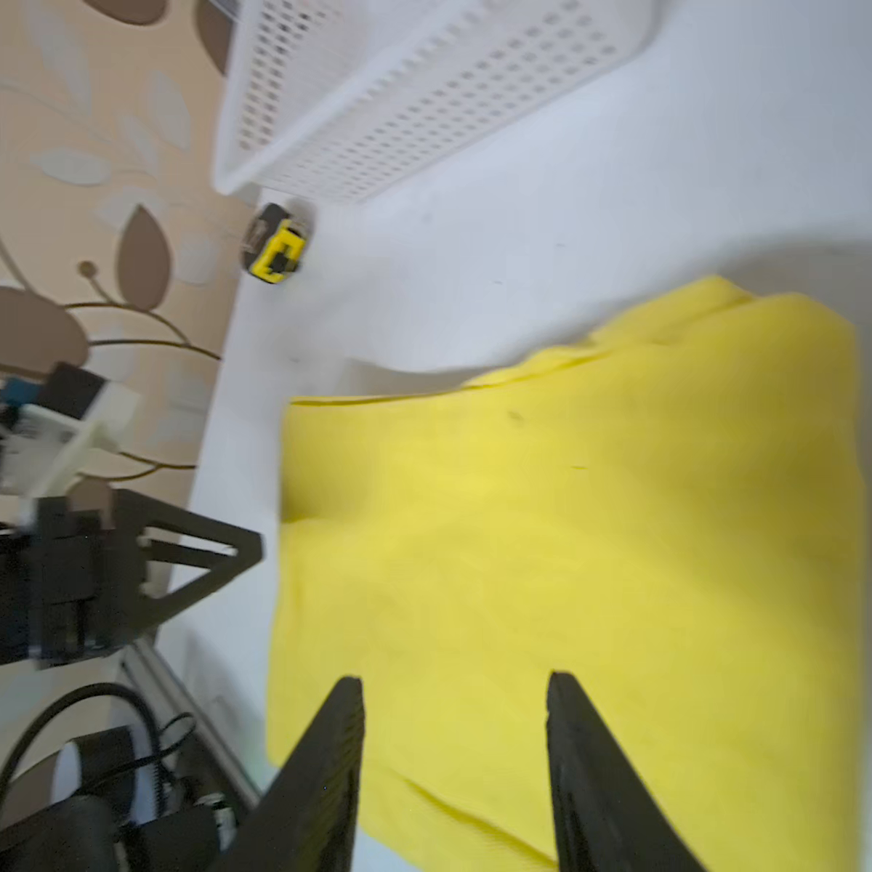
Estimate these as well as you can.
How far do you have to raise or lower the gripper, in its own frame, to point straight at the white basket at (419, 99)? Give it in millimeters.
up 122 mm
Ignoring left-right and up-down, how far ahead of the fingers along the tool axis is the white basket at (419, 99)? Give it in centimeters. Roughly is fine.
approx. 28 cm
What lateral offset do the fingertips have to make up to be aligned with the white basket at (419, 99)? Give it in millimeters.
left 17 mm
